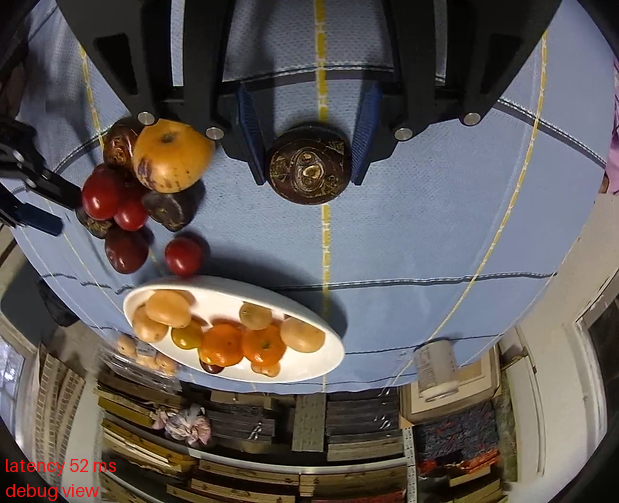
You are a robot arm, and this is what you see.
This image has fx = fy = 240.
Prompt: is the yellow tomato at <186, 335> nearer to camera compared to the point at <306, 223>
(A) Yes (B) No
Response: (B) No

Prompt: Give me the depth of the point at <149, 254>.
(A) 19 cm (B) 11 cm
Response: (A) 19 cm

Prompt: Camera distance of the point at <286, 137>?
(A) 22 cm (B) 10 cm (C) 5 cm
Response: (B) 10 cm

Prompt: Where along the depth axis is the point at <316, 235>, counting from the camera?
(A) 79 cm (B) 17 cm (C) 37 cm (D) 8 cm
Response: (B) 17 cm

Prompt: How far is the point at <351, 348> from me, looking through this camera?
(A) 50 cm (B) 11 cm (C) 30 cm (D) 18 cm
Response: (C) 30 cm

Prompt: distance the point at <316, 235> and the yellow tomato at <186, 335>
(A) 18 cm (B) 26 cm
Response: (A) 18 cm

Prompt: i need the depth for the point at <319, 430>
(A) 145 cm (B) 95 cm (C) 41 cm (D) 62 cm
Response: (B) 95 cm

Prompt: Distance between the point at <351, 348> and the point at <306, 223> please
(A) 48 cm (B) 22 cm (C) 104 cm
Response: (B) 22 cm

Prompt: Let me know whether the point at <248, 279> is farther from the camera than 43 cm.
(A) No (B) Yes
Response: (A) No

